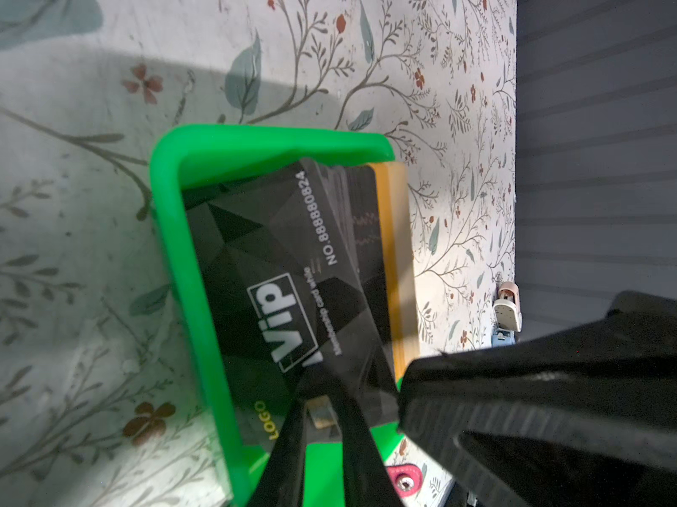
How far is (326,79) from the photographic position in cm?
14.6

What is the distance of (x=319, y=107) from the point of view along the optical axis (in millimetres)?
143

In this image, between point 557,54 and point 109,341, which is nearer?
point 109,341

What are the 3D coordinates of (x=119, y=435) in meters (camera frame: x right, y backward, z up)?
(-0.068, -0.085, -0.053)

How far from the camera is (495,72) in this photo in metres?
0.37

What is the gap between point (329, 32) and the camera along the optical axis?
0.15 meters

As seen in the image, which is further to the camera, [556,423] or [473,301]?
[473,301]

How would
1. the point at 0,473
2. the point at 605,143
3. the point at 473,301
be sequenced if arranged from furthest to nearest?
the point at 605,143
the point at 473,301
the point at 0,473

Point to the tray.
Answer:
(269, 140)

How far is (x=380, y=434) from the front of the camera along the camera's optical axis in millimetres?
136

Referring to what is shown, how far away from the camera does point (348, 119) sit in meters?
0.16

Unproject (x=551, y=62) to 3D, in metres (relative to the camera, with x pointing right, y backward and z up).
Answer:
(0.335, -0.469, 0.282)

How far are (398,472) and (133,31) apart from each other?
22.8cm

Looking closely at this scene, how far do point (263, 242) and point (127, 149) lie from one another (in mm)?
49

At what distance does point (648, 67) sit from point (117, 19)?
0.61 metres

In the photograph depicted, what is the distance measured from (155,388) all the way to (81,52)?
9.6 cm

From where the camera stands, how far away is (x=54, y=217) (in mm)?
71

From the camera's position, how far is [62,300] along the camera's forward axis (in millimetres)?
73
